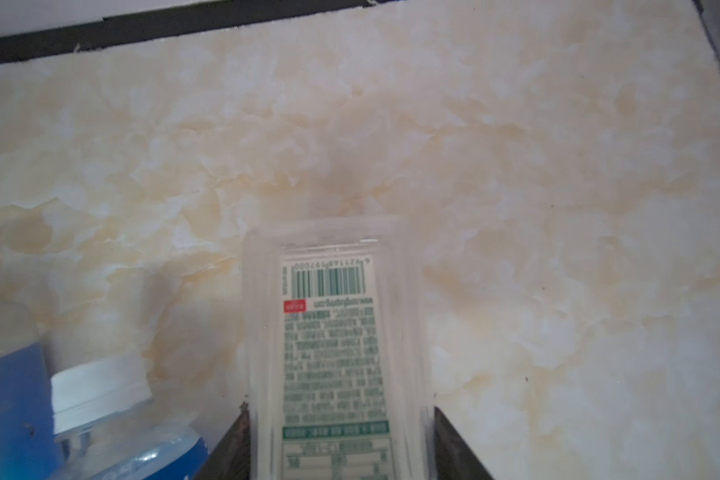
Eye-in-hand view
For a two-finger grasp, how wide is the white cap (centimetres)?
Answer: 2.1 cm.
how far away is the white cap from the camera in this shot
Use centimetres.
Answer: 11.7 cm.
